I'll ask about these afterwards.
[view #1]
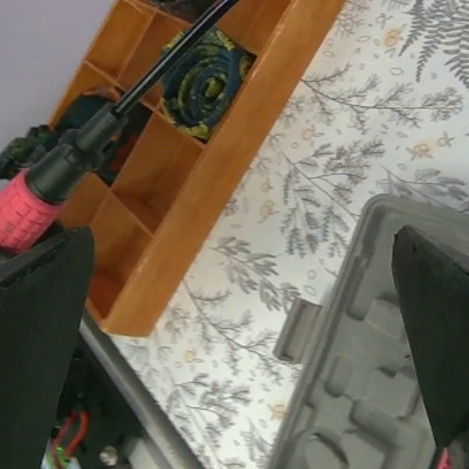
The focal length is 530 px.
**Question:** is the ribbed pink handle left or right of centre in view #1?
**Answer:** left

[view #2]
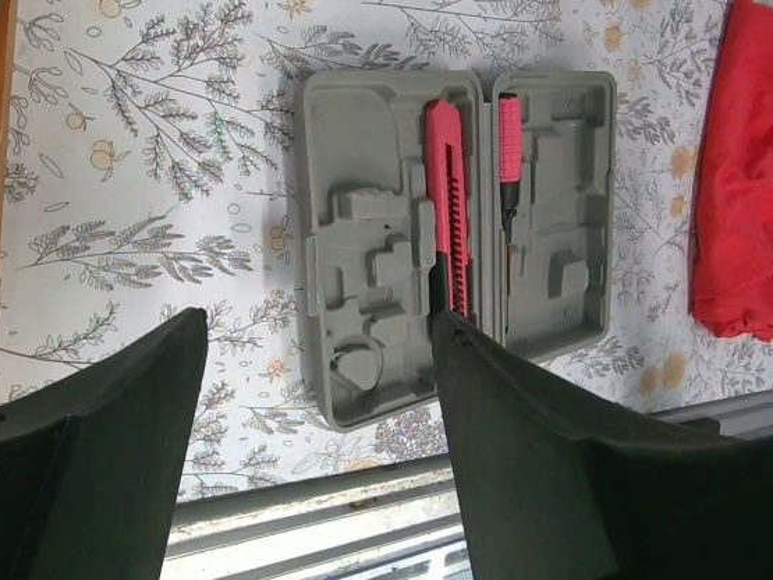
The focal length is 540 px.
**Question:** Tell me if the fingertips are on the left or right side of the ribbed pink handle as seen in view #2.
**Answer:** left

